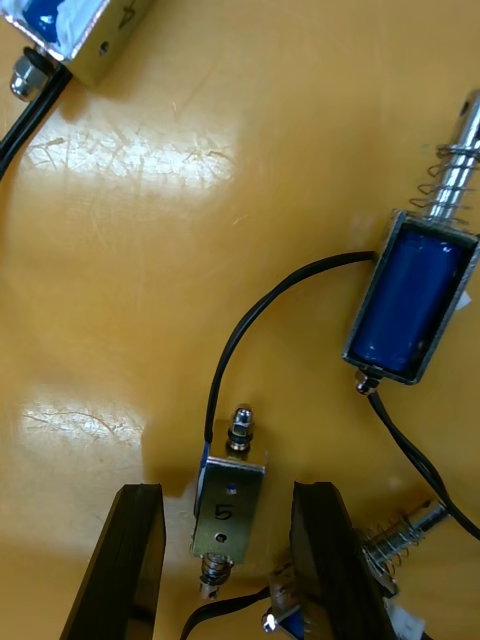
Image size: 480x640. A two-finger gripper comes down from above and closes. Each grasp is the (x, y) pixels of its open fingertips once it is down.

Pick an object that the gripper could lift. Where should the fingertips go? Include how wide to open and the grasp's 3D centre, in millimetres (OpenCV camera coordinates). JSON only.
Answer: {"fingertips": [[156, 493], [293, 518]], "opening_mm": 37, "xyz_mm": [-2, 51, 102]}

